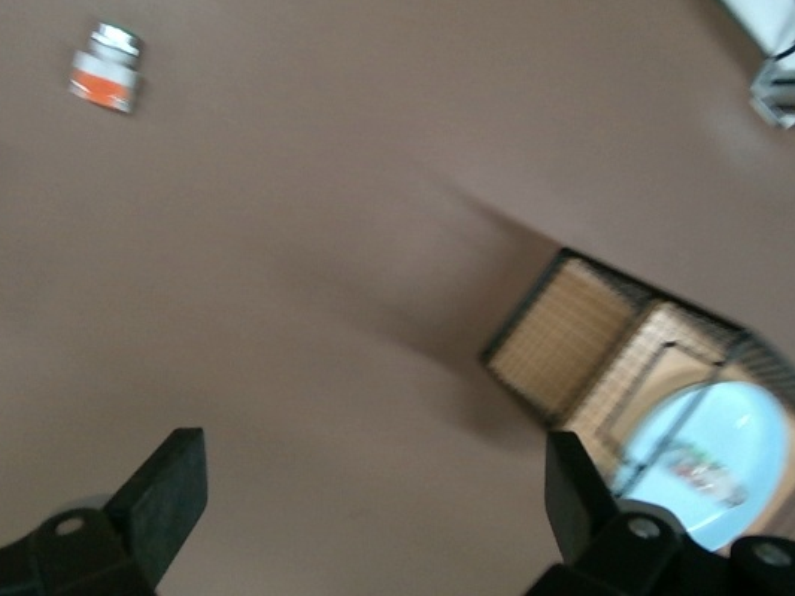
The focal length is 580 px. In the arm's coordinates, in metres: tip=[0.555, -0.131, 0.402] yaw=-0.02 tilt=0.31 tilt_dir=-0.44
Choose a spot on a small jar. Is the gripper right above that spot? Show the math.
Small jar: pixel (109, 69)
Going straight down, the gripper lands at: (281, 225)
Error right in the picture ≈ -0.129 m
Error up in the picture ≈ 0.139 m
Picture right, in the arm's axes = (cos(yaw), sin(yaw)) = (cos(-0.02), sin(-0.02)) = (1.000, -0.020)
Picture up, in the arm's axes = (-sin(yaw), cos(yaw)) = (0.020, 1.000)
Move = error right × picture right + error up × picture up = -0.129 × (1.000, -0.020) + 0.139 × (0.020, 1.000) = (-0.126, 0.142) m
New position = tip + move = (0.555, -0.131) + (-0.126, 0.142) = (0.429, 0.011) m
Distance to move = √((-0.126)² + 0.142²) = 0.190 m
Lined up (within 0.02 m)? 0.190 ≥ 0.02, so no
